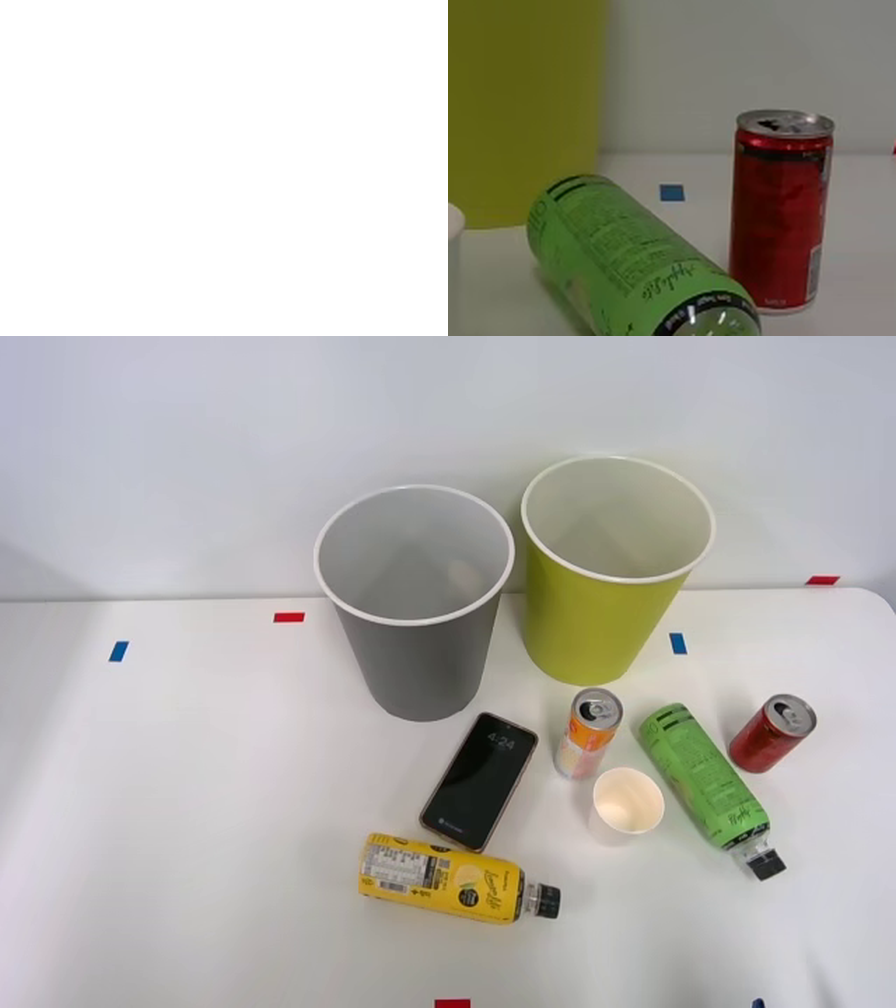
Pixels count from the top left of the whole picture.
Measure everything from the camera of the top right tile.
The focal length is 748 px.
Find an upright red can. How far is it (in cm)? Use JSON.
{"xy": [781, 207], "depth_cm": 38.7}
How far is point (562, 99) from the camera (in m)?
0.499
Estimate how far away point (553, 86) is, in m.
0.489
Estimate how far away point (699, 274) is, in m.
0.316
